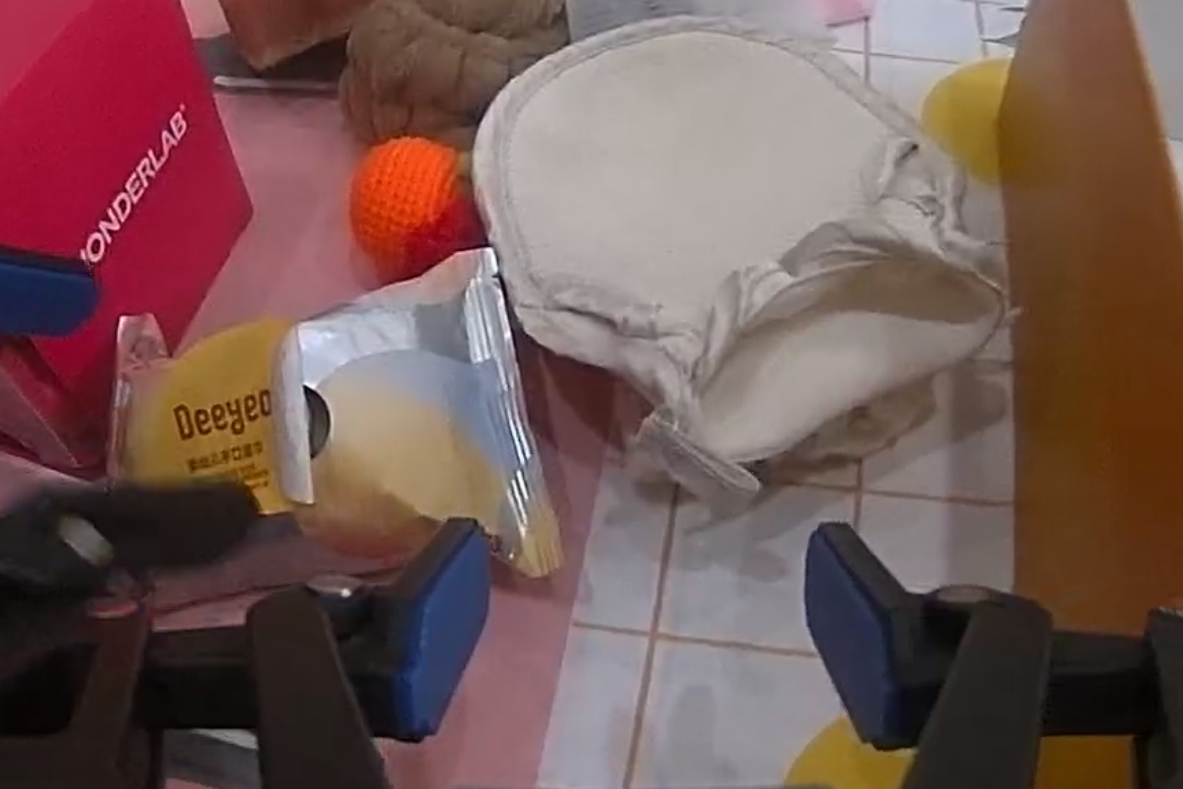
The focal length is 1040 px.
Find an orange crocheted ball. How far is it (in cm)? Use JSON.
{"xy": [408, 187], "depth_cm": 29.7}
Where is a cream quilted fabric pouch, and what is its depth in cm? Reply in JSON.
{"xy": [734, 228], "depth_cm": 28.9}
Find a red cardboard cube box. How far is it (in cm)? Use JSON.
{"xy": [21, 91], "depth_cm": 21.2}
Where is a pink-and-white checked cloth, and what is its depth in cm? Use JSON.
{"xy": [762, 612], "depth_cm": 25.3}
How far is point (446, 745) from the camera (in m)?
0.23
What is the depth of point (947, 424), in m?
0.29
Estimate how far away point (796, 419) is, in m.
0.24
